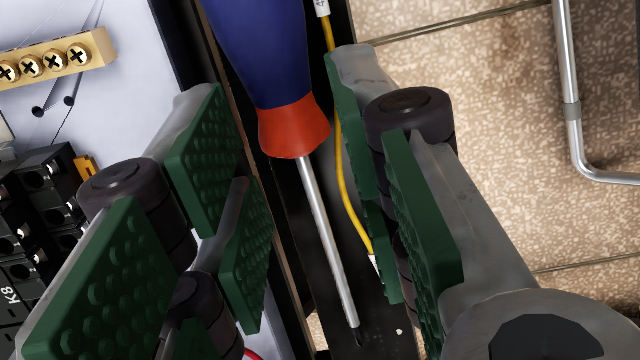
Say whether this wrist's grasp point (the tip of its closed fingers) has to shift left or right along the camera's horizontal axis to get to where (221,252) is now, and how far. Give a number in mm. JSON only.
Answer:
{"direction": "left", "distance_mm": 17}

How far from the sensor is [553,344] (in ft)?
0.125

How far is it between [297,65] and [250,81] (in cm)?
1.4

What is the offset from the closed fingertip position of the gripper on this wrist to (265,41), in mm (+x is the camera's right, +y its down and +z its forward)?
(-8, -36, 2)

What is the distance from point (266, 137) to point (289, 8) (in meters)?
0.039

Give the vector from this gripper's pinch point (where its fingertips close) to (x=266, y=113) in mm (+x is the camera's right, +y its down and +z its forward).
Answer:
(-10, -19, 17)

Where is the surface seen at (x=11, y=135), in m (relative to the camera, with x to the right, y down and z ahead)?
(-0.096, -0.014, 0.152)

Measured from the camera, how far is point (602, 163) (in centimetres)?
66.4

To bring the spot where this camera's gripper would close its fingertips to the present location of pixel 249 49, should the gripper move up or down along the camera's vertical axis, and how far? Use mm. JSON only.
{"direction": "up", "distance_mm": 34}

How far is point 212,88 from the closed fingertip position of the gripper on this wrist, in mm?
32

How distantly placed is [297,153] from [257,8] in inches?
1.72

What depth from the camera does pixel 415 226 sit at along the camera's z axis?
0.188 feet

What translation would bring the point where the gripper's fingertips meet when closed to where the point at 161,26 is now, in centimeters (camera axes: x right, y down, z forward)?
(-3.9, -4.3, 1.0)

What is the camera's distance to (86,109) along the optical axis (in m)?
0.149

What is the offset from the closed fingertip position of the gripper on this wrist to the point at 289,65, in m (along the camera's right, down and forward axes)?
(-0.002, -0.031, 0.008)

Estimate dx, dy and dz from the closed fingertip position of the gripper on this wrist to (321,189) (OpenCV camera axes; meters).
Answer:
(0.007, 0.004, 0.051)

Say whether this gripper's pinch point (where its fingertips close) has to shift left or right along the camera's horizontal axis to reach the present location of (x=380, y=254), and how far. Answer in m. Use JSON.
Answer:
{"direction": "right", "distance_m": 0.020}

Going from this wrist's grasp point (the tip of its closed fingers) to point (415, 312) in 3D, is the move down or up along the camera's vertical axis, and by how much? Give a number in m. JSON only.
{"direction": "down", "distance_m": 0.029}

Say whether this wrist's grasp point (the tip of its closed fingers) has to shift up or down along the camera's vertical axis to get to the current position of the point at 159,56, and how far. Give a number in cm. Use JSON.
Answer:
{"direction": "up", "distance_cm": 3.5}

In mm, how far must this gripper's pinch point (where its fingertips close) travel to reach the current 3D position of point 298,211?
57
